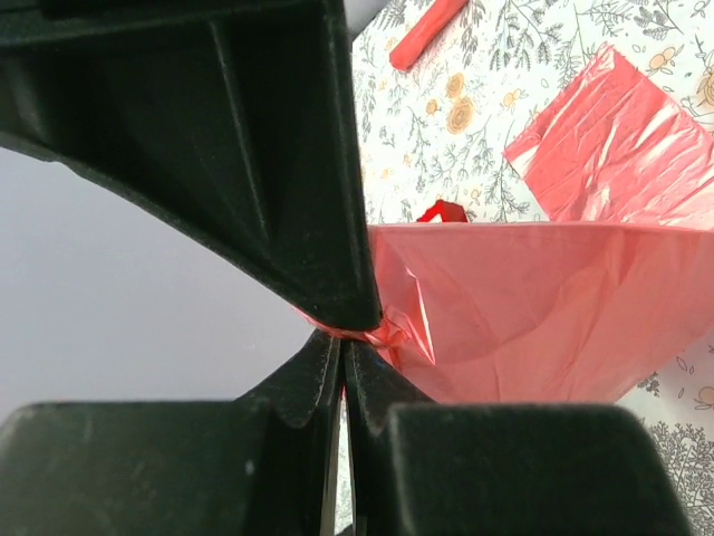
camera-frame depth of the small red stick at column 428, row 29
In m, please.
0.516 m
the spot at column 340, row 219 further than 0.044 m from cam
yes
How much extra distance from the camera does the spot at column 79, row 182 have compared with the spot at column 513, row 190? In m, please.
0.107 m
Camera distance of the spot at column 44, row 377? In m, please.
0.462 m
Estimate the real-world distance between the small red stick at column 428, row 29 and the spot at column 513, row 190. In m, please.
0.248 m
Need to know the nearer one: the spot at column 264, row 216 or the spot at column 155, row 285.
the spot at column 264, row 216
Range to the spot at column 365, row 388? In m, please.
0.084 m
